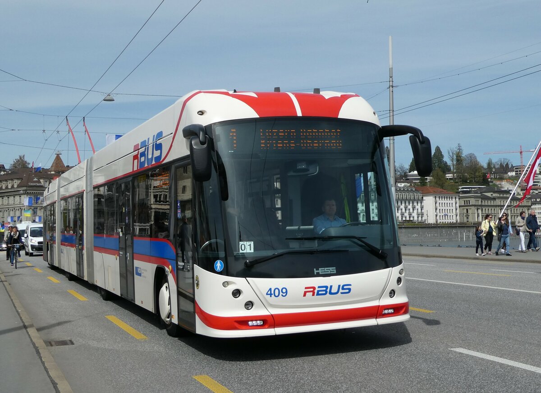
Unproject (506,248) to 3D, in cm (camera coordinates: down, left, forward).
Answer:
(206, -935, 2775)

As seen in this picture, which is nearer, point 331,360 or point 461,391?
point 461,391

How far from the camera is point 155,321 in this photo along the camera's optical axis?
10.7 m

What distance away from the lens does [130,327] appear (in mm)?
10188

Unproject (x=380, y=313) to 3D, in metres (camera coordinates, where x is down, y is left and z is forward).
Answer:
(1.28, -1.21, 7.65)

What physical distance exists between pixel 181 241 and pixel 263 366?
6.24 feet

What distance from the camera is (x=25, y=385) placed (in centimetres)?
629

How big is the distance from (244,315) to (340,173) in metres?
1.91

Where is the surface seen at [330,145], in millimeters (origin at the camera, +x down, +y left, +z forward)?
(-573, -677, 7863)

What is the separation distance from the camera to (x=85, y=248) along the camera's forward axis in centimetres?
1566

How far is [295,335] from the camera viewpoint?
29.8 ft

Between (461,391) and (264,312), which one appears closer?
(461,391)

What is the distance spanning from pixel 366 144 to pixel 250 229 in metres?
1.78

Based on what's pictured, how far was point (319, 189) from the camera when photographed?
768 cm

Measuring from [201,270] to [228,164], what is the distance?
1168 millimetres

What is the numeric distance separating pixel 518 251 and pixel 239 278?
24.9m

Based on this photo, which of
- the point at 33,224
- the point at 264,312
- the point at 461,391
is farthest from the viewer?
the point at 33,224

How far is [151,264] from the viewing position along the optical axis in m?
9.70

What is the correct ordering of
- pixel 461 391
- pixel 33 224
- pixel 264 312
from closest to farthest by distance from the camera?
pixel 461 391 → pixel 264 312 → pixel 33 224

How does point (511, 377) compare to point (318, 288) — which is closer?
point (511, 377)

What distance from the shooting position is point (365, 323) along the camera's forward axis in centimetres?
754

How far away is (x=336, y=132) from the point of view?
798cm

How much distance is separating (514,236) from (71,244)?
854 inches
